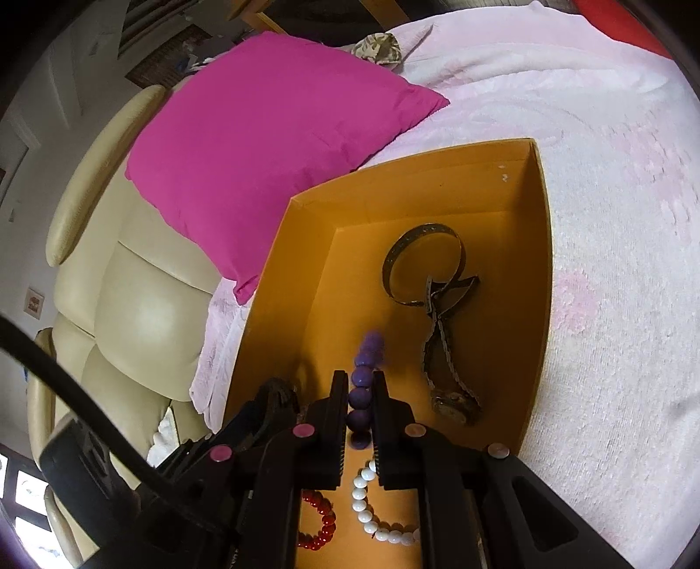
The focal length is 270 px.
From the look of it, point [408, 260] is 194 mm from the camera.
From the look of it, point [316, 395] is 207 mm from the camera.
From the look of it, point [229, 485] is 56 mm from the camera.
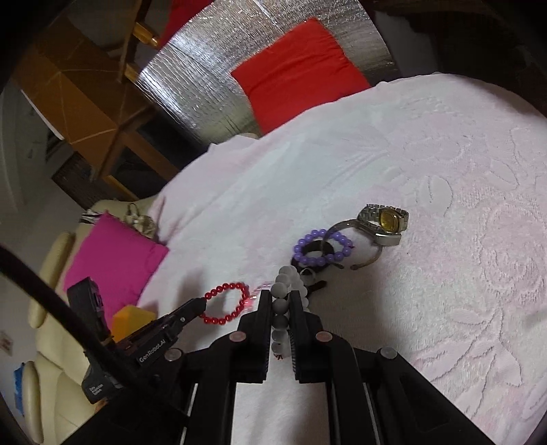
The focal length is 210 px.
From the look of it, point [270, 115] is 614 mm from the camera.
From the look of it, point [243, 250] is 321 mm from the camera.
From the look of it, point [413, 249] is 167 mm from the camera.
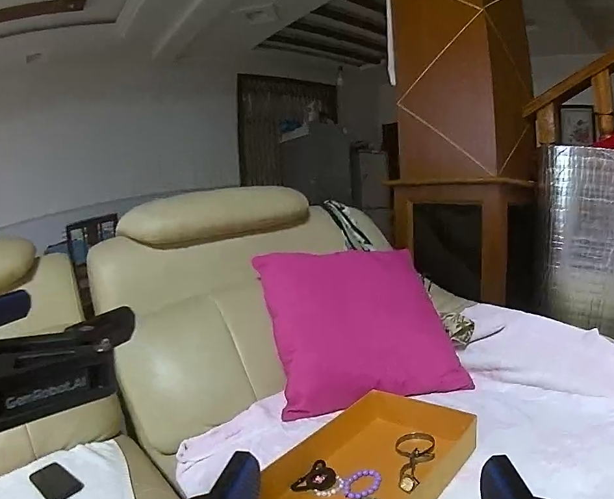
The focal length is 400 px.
From the look of it, point [431, 337] is 796 mm from the camera.
From the look of it, point [140, 58] is 3905 mm from the camera.
From the look of it, point [580, 118] is 3608 mm from the camera.
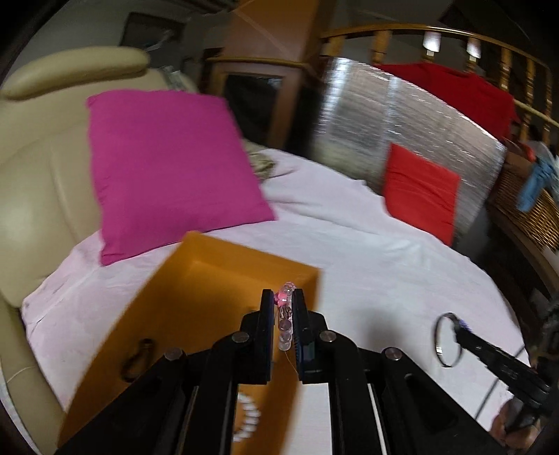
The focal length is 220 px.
From the look of it, point [437, 320] is 331 mm from the camera.
From the look of it, point [210, 132] is 405 mm from the camera.
From the look of it, point [226, 148] is 428 mm from the camera.
